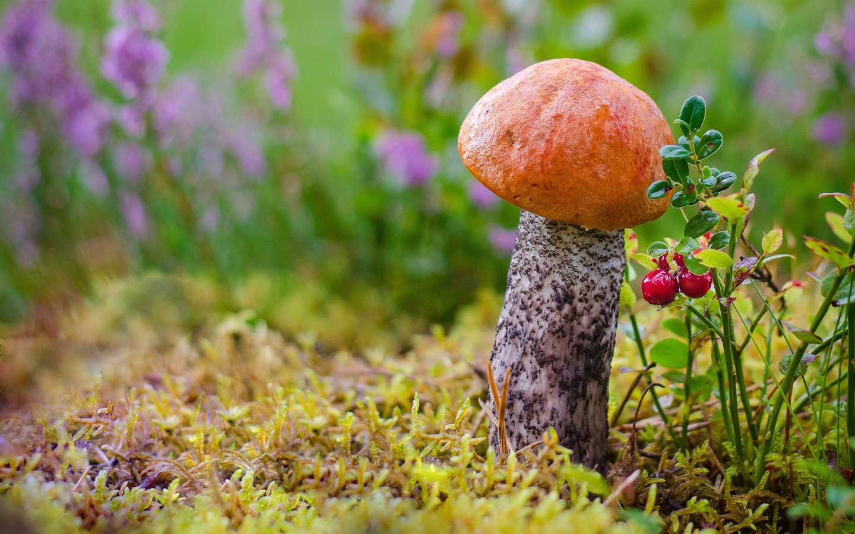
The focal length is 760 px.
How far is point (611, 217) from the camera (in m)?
0.187
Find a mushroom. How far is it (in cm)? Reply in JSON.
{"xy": [564, 237], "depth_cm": 20.5}
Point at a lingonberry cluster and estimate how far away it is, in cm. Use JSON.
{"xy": [674, 281], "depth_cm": 18.2}
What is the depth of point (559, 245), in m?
0.206
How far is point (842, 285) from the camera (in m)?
0.175
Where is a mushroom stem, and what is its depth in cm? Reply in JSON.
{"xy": [559, 336], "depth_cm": 21.0}
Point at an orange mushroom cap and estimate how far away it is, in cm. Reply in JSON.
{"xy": [569, 145], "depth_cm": 18.4}
